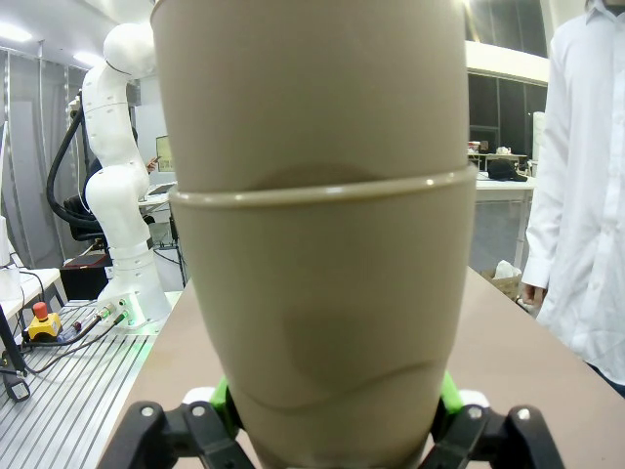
Input: I want to know how far the surface at x=87, y=291 is from the camera. Answer in meters. Digits only.
Output: 1.958
Input: I want to know how far the surface at x=437, y=422 is from the camera. Answer in meters. Digits only.
Output: 0.099
Input: I want to know how far the surface at x=129, y=386 is from the camera. Answer in meters. Digits only.
Output: 0.587
Input: I want to know how far the surface at x=285, y=345 is from the camera. Answer in meters. Digits only.
Output: 0.071
Input: I want to know how far the surface at x=587, y=412 is from the camera. Answer in meters. Digits only.
Output: 0.272
